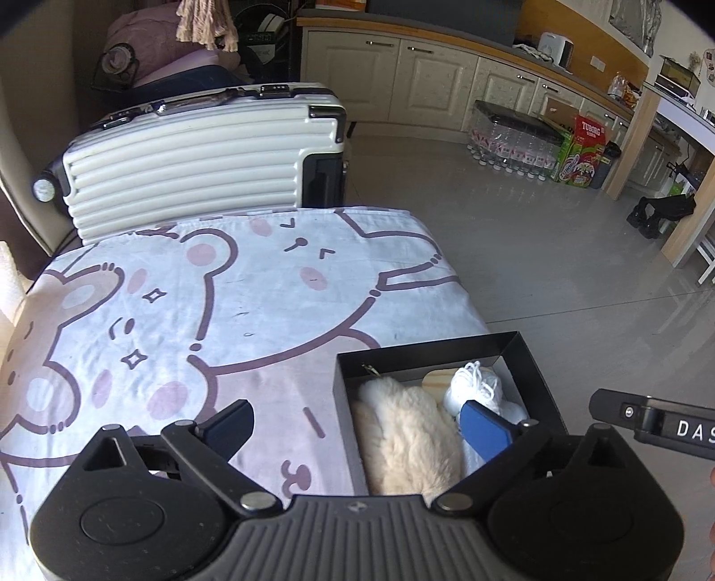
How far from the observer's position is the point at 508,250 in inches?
32.87

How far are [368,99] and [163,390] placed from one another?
1281mm

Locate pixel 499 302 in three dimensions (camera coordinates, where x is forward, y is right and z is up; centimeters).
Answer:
(70.3, 32.4, 5.2)

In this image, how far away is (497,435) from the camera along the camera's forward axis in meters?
0.104

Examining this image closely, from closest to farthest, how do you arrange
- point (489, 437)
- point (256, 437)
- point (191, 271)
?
1. point (489, 437)
2. point (256, 437)
3. point (191, 271)

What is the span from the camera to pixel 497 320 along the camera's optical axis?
0.666 m

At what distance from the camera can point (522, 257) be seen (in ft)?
2.715

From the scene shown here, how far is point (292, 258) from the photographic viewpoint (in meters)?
0.456

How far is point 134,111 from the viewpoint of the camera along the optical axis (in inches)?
15.08

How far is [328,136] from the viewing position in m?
0.443

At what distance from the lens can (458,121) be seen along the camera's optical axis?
123.0cm

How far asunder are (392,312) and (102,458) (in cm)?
36.5

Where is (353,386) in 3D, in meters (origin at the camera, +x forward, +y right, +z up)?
(0.296, -0.003, -0.055)

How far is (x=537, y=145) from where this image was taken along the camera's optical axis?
3.591 ft

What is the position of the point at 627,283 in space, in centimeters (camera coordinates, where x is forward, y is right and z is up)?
(85.4, 92.7, 14.5)

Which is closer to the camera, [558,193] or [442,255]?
[442,255]

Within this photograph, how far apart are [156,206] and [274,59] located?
832 millimetres

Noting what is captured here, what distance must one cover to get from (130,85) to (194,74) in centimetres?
15.9

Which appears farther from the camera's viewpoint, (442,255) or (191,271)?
(442,255)

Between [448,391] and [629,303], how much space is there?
931 millimetres

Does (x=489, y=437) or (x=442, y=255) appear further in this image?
(x=442, y=255)

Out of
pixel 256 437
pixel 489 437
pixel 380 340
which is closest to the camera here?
pixel 489 437

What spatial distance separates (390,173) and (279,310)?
2.731 ft
